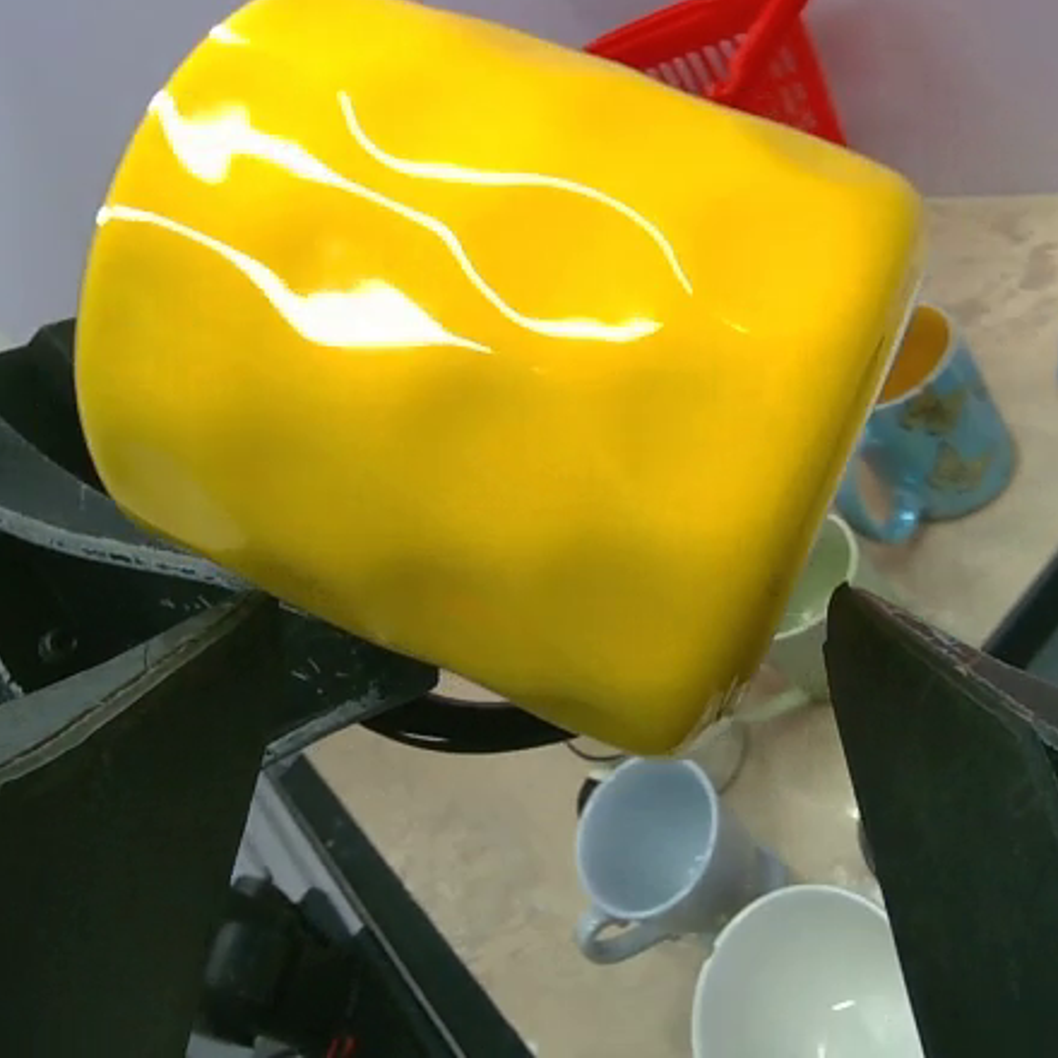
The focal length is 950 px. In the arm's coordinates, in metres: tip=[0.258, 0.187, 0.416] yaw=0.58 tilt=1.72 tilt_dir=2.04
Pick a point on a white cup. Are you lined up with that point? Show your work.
White cup: at (804, 972)
Going straight down, the gripper lands: below the image
Gap right in the image: about -0.112 m
Gap up in the image: about 0.099 m
Image right, in the arm's axes = (cos(yaw), sin(yaw)) = (cos(0.58), sin(0.58)) = (0.836, 0.548)
Image up, in the arm's axes = (-sin(yaw), cos(yaw)) = (-0.548, 0.836)
Move = gap right * image right + gap up * image up = -0.112 * (0.836, 0.548) + 0.099 * (-0.548, 0.836) = (-0.148, 0.021) m
Target = tip + move = (0.258, 0.187) + (-0.148, 0.021) = (0.110, 0.208) m
Length of the move = sqrt((-0.148)^2 + 0.021^2) = 0.149 m
Lined up (within 0.02 m)? 0.149 >= 0.02, so no
